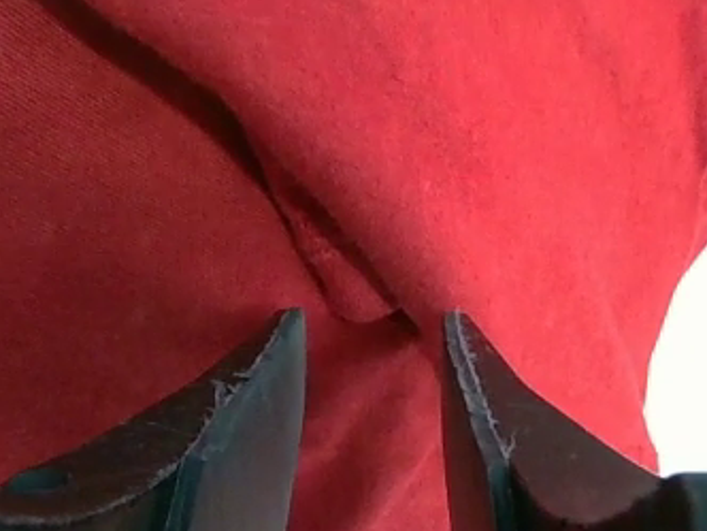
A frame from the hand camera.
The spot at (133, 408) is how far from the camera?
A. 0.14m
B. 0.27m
A
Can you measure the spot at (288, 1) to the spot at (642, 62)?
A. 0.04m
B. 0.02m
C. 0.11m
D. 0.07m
C
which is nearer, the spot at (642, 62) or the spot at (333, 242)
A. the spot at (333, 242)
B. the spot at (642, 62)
A
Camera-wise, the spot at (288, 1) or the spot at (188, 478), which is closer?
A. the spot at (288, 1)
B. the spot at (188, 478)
B
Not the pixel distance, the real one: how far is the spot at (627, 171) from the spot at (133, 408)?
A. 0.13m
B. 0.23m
A
